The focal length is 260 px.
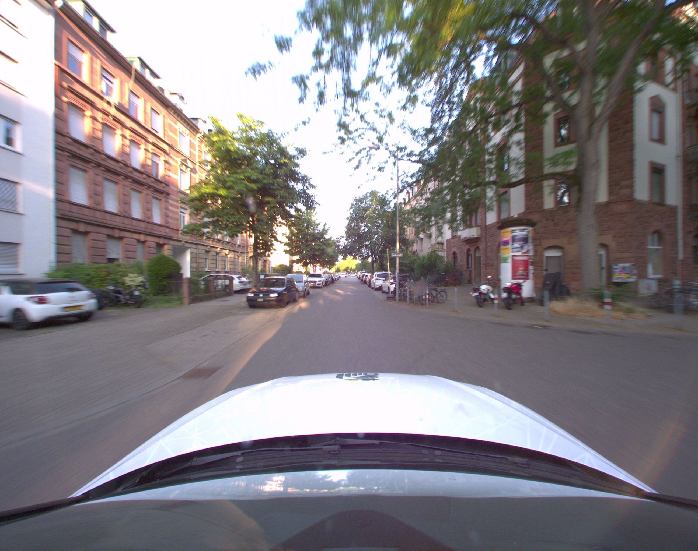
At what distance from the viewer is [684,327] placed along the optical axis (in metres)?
7.46

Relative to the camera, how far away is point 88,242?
50.1 ft

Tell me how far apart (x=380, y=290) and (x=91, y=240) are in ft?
63.2

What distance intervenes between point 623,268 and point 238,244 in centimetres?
3758

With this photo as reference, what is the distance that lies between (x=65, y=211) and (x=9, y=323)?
380 inches

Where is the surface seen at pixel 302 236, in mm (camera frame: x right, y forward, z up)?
(-5996, 30237, 4263)

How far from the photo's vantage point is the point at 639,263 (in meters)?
14.8

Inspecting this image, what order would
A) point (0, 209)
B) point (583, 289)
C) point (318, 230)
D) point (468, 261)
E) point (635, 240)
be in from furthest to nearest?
point (318, 230), point (468, 261), point (635, 240), point (0, 209), point (583, 289)

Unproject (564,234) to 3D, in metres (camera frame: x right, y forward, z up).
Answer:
(13.15, 16.29, 2.44)

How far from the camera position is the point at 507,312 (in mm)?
10331

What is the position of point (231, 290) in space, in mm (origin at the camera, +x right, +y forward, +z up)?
(-8446, 18030, -1129)

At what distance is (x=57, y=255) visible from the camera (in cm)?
1352

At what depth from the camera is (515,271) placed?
1275cm

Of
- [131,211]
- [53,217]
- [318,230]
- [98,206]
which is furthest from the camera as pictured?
[318,230]

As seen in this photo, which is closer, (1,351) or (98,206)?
(1,351)

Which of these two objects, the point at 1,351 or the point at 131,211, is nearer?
the point at 1,351

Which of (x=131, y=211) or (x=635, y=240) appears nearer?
(x=635, y=240)

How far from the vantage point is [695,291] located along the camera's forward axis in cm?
916

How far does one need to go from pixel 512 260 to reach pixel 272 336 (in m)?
11.8

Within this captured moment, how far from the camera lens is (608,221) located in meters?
15.2

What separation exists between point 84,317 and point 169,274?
5.08 m

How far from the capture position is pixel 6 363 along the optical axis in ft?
15.8

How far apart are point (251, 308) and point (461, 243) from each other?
909 inches
